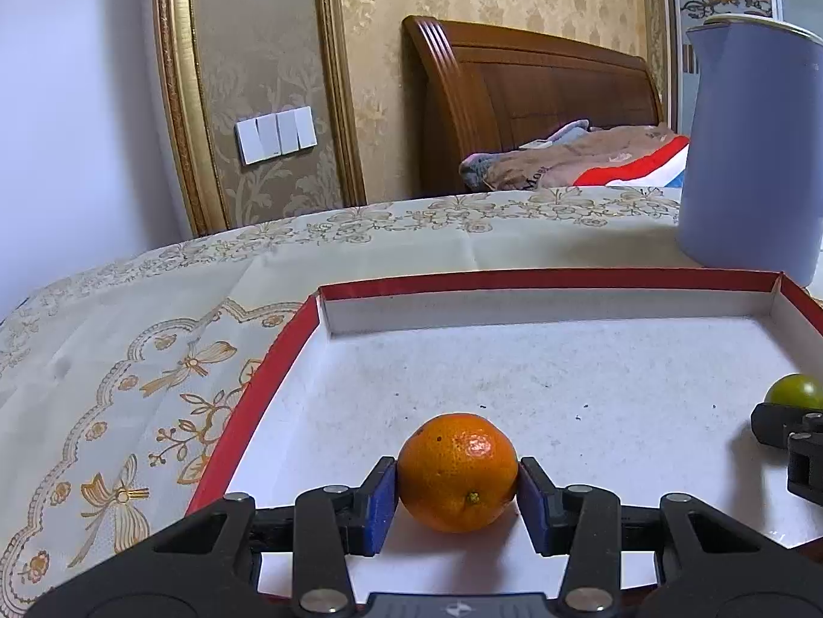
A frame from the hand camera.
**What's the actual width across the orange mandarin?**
37 millimeters

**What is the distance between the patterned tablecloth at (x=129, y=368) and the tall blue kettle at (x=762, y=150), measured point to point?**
515 millimeters

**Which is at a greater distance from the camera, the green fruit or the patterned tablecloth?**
the patterned tablecloth

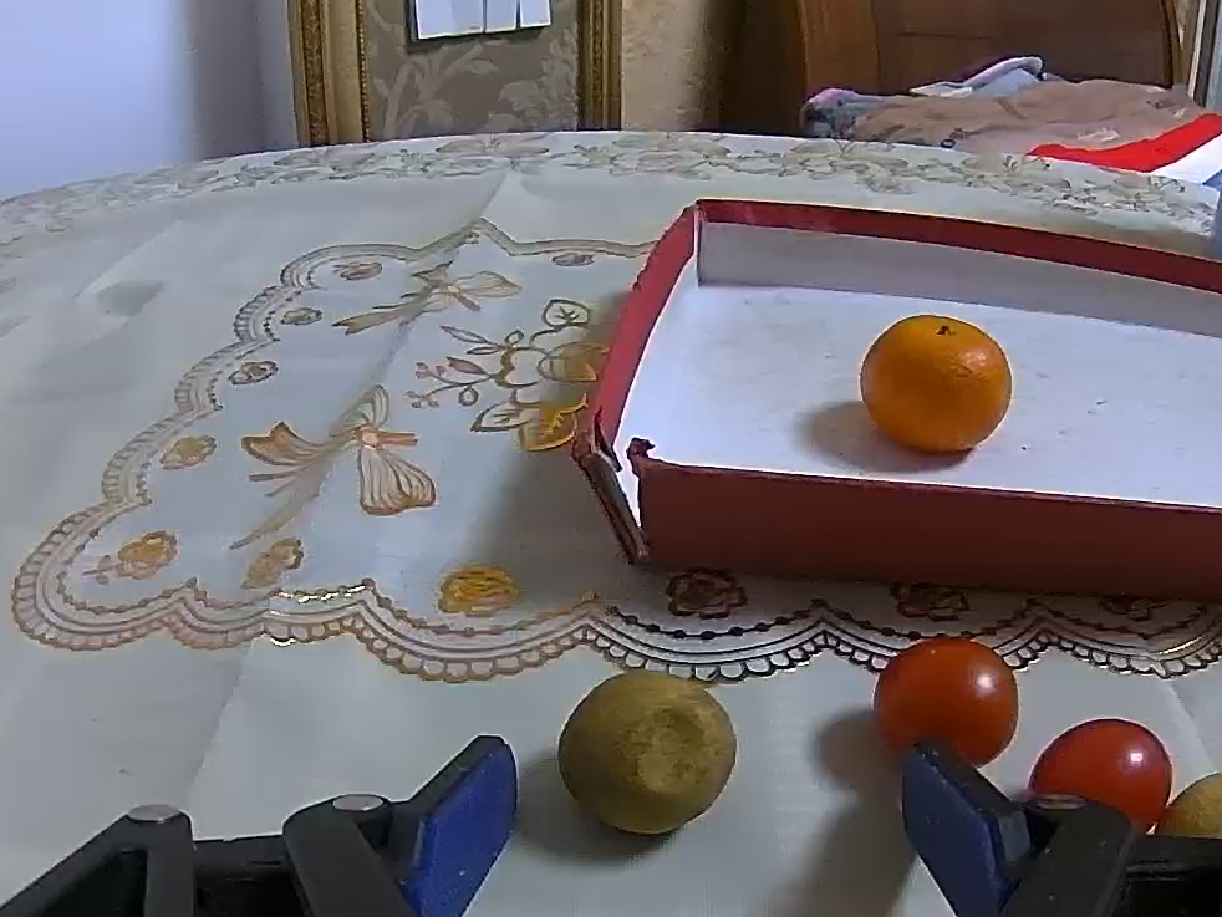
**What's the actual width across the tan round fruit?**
29 millimeters

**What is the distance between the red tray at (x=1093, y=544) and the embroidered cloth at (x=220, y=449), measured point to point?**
244 millimeters

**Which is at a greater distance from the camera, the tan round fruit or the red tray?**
the red tray

